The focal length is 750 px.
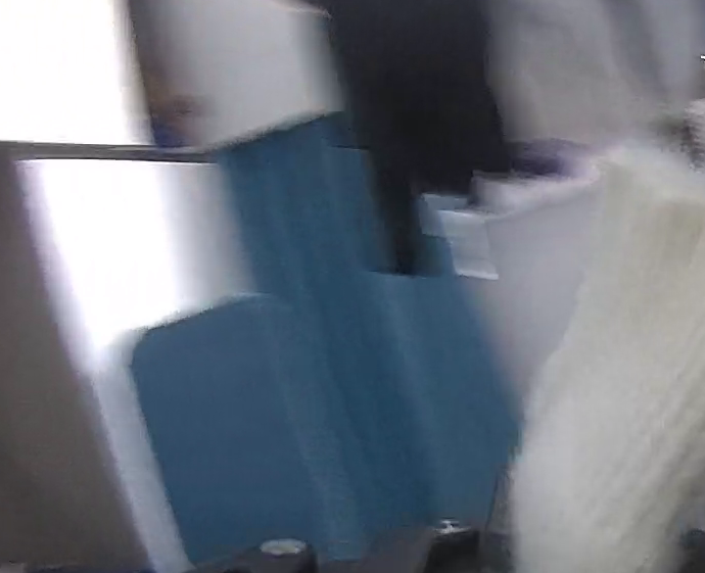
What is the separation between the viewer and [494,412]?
6.496ft

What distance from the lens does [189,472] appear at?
4.334 feet

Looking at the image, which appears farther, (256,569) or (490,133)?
(490,133)

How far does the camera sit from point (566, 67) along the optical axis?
4.207 ft

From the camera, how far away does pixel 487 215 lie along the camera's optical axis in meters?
2.01

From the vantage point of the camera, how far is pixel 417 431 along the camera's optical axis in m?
1.96

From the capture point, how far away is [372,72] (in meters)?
1.11

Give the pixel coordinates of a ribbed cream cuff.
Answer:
(689, 333)

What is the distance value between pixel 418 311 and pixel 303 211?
0.41 meters

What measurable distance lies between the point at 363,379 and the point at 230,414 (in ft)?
2.58

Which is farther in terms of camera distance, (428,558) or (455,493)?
(455,493)

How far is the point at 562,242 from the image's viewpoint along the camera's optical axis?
1.99 m

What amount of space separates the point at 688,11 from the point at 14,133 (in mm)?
1218

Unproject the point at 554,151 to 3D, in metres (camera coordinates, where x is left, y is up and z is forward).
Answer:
(-0.336, 0.231, 1.244)

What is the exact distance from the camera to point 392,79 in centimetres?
109.2

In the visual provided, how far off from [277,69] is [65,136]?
2.481 ft

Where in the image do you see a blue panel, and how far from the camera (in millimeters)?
(280, 415), 1252 millimeters

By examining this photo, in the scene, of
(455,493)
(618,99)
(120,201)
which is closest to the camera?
(618,99)

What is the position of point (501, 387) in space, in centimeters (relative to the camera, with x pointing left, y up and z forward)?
(-39.4, -27.0, 199.4)
